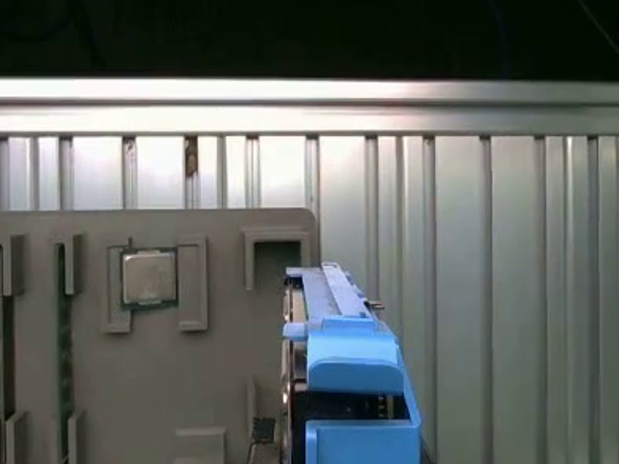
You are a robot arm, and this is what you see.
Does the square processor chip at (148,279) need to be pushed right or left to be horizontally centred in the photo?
right
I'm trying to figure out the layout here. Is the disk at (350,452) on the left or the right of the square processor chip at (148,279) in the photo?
right
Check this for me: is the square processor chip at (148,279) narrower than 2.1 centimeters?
no
